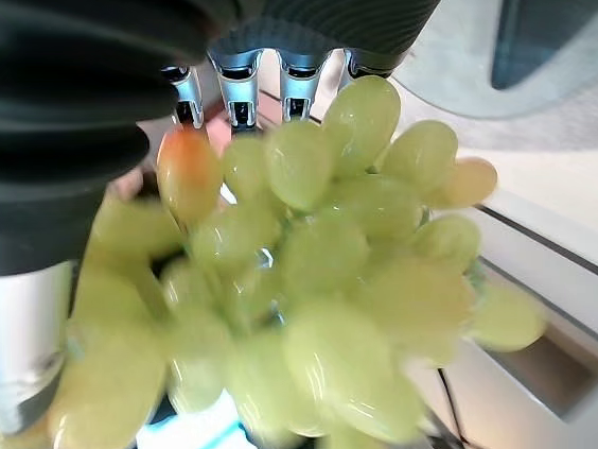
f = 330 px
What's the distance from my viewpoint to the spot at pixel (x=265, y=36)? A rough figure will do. Approximately 8 centimetres
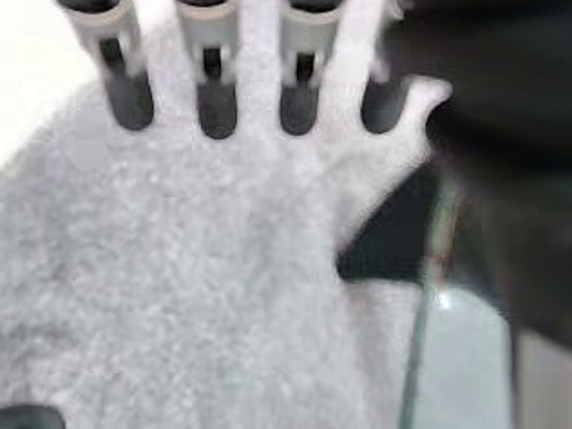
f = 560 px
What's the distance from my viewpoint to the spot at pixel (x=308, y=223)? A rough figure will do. Approximately 79 centimetres
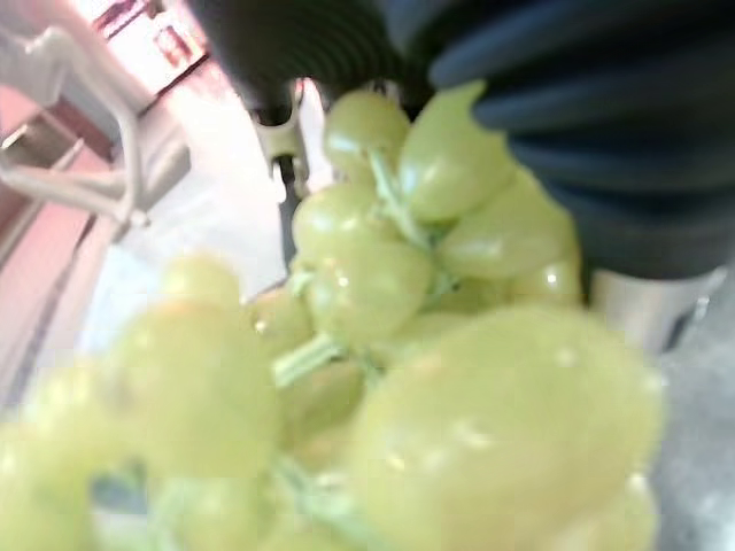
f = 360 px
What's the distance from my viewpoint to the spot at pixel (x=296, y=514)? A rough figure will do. Approximately 6 centimetres
